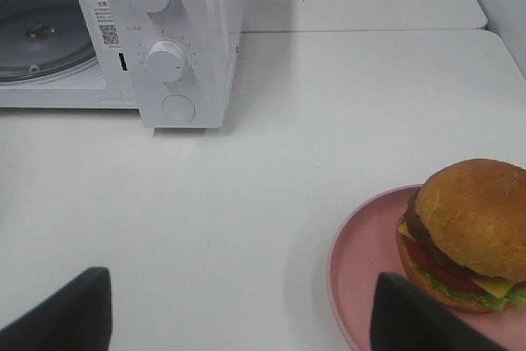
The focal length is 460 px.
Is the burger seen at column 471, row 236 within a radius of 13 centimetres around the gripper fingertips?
No.
